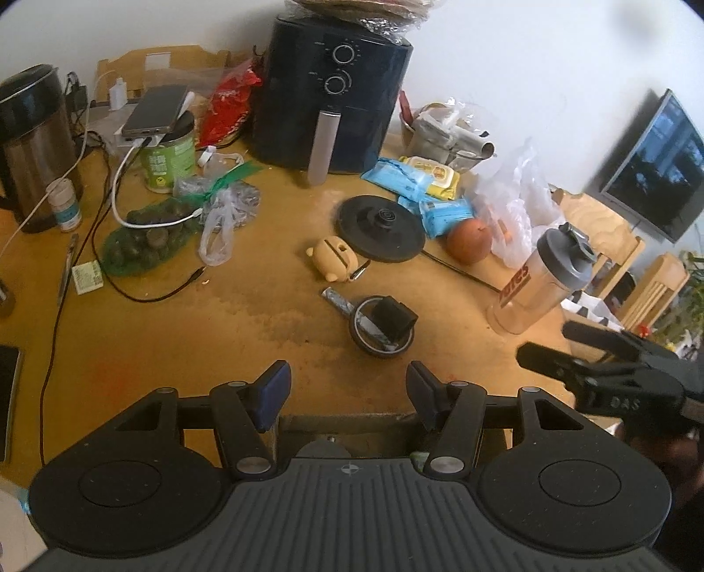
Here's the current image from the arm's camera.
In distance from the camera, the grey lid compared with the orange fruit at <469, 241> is closer.
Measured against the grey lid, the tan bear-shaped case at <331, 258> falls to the left in the image.
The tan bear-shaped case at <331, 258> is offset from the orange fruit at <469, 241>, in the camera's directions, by 22.3cm to the left, 4.0cm down and 8.5cm back.
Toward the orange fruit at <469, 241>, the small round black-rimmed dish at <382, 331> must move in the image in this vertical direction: up.
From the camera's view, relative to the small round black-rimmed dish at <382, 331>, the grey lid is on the right.
